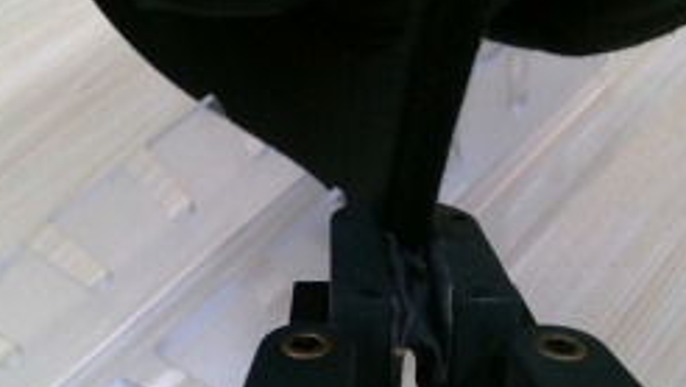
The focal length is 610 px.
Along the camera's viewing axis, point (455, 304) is 8.0 centimeters out.
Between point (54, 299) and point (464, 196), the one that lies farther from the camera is point (464, 196).
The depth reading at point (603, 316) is 21.5 centimeters.
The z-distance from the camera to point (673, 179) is 24.3 centimeters.
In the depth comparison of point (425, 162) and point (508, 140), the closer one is point (425, 162).
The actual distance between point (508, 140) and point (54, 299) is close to 18.7 centimeters.
